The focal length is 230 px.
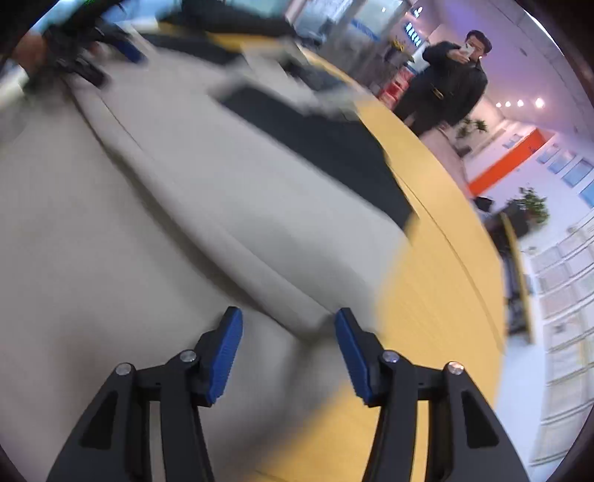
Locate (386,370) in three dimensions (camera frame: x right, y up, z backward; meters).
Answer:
(0.037, -0.045, -0.073)

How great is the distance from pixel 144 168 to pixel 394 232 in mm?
241

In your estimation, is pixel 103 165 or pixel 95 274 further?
pixel 103 165

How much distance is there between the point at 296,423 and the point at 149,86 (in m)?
0.36

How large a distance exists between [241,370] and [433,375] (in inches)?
3.93

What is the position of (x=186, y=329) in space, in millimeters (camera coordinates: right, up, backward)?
(-57, -42, -113)

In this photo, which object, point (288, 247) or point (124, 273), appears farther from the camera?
point (288, 247)

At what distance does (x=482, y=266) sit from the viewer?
39.5 cm

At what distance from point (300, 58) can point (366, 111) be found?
0.21 m

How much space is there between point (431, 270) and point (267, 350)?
0.25 meters

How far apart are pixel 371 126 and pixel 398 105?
1.42 meters

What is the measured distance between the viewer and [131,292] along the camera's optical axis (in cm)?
10.7

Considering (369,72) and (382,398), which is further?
(369,72)

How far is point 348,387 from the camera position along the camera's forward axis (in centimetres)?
13.9

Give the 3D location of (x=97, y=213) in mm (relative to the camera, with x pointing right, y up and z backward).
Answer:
(-131, 28, -112)

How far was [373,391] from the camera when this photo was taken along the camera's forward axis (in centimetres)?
6.6

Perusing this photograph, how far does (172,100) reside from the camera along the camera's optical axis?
0.587ft

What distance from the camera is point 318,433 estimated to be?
116mm

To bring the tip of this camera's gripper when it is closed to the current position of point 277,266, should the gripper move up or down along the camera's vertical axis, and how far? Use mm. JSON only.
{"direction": "up", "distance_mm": 28}

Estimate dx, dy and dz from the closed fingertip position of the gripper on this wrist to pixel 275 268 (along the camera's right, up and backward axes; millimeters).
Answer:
(-9, 27, -17)

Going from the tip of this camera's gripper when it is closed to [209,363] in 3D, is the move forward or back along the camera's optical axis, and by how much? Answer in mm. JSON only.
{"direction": "back", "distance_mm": 54}

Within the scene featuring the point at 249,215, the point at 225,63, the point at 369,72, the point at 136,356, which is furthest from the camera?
the point at 369,72

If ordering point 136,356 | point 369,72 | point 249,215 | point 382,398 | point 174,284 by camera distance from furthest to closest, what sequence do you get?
point 369,72 → point 249,215 → point 174,284 → point 136,356 → point 382,398

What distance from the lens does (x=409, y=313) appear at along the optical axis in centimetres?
20.6

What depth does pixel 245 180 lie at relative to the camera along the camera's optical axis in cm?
17.0

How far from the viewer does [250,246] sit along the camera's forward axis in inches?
5.72

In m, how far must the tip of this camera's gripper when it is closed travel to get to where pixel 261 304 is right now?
0.02
